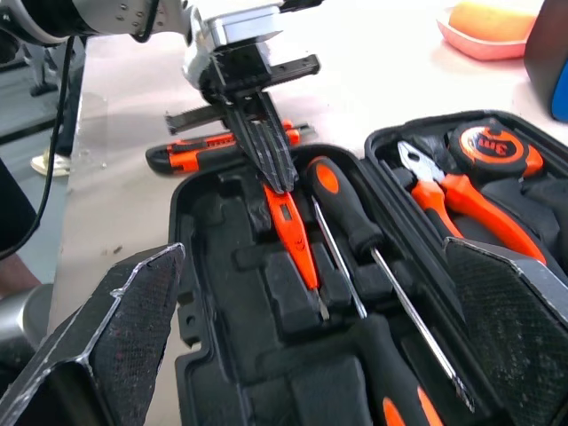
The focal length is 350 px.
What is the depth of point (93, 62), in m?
0.50
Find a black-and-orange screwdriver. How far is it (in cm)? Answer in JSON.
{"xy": [332, 188], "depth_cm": 24.2}
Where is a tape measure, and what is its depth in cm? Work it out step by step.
Location: (484, 146)
Edge pixels: (457, 128), (522, 176)
Apparent size = sqrt((522 - 457)^2 + (176 - 128)^2) = 81 px
Actual size ≈ 5.9 cm
Depth = focal length * actual size / apparent size = 350 * 5.9 / 81 = 25.5 cm
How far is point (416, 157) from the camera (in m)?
0.27
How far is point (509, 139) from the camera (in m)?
0.26
